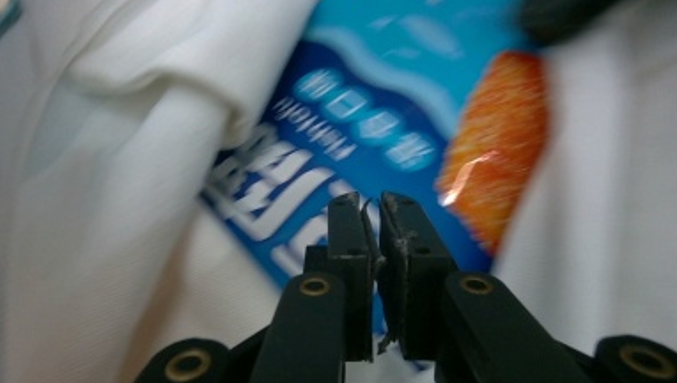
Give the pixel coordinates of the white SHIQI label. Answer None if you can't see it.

None

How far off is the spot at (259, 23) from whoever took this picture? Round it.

15cm or so.

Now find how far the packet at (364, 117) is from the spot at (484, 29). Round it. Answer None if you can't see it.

Roughly 7cm in a straight line.

